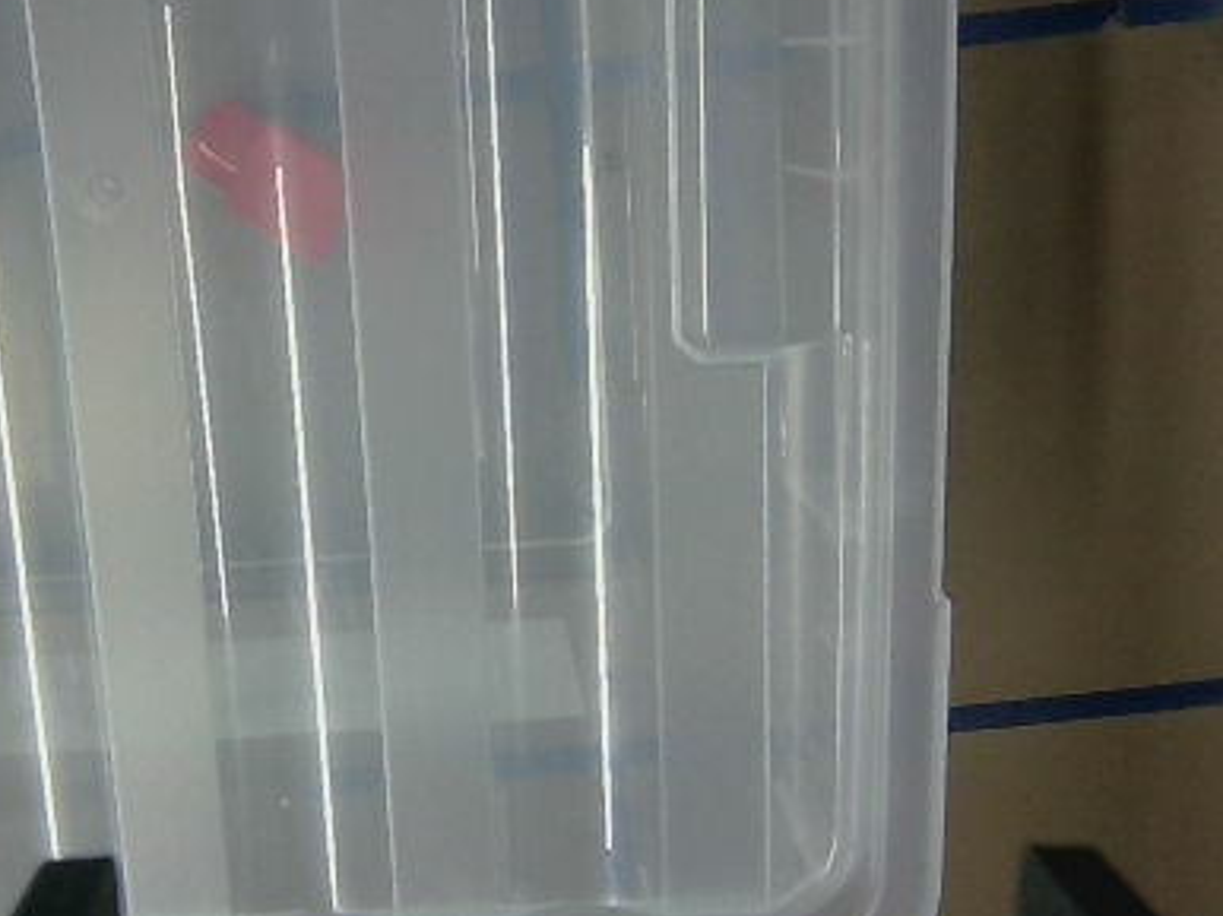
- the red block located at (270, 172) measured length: 4.5 centimeters
